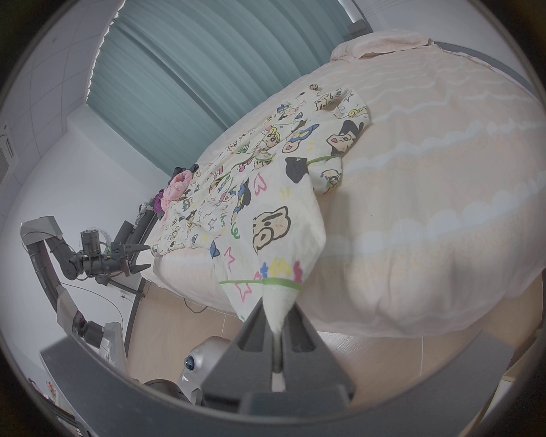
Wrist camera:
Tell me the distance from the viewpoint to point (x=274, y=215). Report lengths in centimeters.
10.4 centimeters
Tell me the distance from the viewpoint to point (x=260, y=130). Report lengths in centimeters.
37.9 centimeters
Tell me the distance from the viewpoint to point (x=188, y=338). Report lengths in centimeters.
72.1 centimeters
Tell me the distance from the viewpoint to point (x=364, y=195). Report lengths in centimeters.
10.7 centimeters
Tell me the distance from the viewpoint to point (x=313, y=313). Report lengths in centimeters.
10.6 centimeters
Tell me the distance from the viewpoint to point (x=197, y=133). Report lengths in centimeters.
168.4 centimeters
